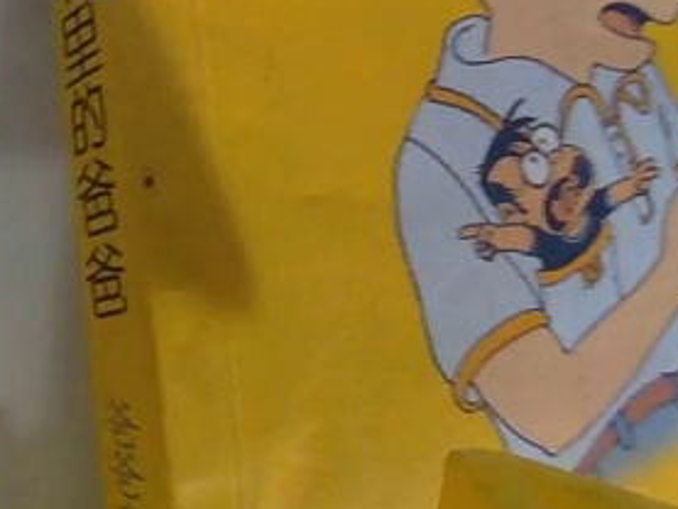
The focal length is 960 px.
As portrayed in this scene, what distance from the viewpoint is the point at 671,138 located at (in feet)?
0.409

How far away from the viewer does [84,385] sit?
98mm

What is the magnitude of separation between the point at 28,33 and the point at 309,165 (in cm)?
3.1

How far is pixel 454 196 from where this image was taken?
10.7 cm

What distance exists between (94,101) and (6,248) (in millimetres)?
18

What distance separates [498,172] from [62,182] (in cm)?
4.8

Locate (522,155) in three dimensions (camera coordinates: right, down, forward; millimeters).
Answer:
(20, -11, 111)

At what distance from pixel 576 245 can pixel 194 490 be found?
0.177 ft

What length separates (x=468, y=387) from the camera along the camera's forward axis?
11.1 cm

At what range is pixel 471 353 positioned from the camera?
0.110 m

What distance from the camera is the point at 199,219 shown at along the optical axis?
0.293ft

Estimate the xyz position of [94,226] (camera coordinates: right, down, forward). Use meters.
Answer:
(-0.023, -0.003, 0.090)

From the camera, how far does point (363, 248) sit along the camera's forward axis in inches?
3.96

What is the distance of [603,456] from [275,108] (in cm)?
6.3

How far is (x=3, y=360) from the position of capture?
9.2cm

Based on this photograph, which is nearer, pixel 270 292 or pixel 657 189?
pixel 270 292

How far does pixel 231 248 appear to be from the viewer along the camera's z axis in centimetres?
9.2

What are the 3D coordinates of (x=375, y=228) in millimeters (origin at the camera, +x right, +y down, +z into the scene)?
(4, -3, 101)

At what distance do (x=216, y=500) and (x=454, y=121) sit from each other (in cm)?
4.7

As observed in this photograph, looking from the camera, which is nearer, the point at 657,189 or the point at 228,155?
the point at 228,155
